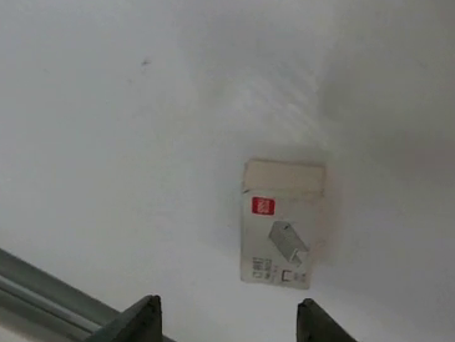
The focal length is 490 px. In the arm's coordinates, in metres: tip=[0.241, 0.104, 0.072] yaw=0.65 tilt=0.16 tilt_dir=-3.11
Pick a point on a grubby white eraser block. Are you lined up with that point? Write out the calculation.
Grubby white eraser block: pixel (283, 192)
Going straight down, the gripper lands at: (247, 210)
Gap right in the image ≈ 0.013 m
Gap up in the image ≈ 0.009 m
Image right, in the arm's axes = (cos(yaw), sin(yaw)) = (cos(0.65), sin(0.65)) = (0.796, 0.605)
Image up, in the arm's axes = (-sin(yaw), cos(yaw)) = (-0.605, 0.796)
Move = gap right × image right + gap up × image up = 0.013 × (0.796, 0.605) + 0.009 × (-0.605, 0.796) = (0.005, 0.015) m
Target = tip + move = (0.241, 0.104) + (0.005, 0.015) = (0.246, 0.119) m
Length of the move = √(0.005² + 0.015²) = 0.016 m
Lined up (within 0.02 m)? 0.016 < 0.02, so yes
